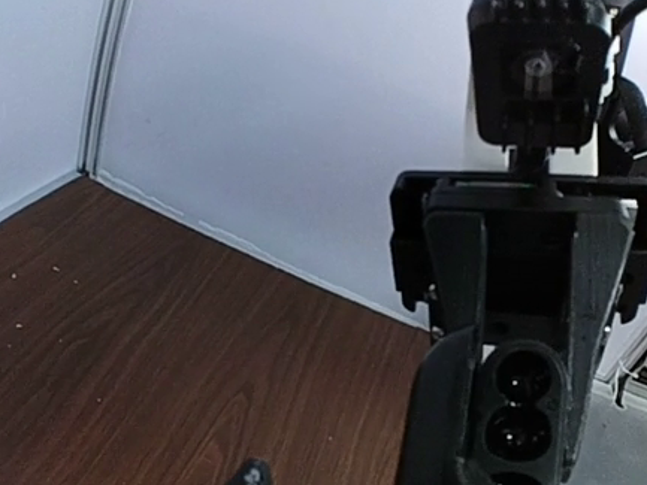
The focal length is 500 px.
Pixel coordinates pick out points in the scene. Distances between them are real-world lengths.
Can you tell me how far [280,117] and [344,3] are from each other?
0.190m

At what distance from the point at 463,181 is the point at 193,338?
1.587 feet

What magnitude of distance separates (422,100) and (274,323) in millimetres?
361

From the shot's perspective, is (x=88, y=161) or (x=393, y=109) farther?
(x=88, y=161)

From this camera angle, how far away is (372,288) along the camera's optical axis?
0.796 metres

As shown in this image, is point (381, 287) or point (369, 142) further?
point (381, 287)

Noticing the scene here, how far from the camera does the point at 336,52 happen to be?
66.2 centimetres

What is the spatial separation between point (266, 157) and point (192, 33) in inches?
8.87

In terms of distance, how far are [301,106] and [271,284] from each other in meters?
0.261

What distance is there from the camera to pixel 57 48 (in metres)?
0.632

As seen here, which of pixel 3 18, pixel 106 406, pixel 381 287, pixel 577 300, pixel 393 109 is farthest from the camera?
pixel 381 287

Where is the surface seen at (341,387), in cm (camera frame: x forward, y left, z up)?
(60.3, -2.1, -17.9)

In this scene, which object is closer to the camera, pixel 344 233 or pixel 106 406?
pixel 106 406

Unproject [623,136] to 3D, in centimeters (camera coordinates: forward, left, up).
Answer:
(23.2, -16.0, 5.6)

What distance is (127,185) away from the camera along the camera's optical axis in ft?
2.675

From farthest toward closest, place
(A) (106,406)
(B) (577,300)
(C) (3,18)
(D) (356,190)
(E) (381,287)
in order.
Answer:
(E) (381,287), (D) (356,190), (C) (3,18), (A) (106,406), (B) (577,300)

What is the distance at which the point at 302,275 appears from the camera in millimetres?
783

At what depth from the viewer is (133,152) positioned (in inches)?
32.02

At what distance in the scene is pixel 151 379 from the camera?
51.5cm

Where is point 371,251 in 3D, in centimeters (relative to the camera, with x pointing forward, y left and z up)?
(77.2, -7.4, -1.4)

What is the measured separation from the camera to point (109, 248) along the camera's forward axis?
2.190ft

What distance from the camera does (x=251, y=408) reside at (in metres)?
0.531

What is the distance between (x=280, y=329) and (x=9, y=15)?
1.791 ft
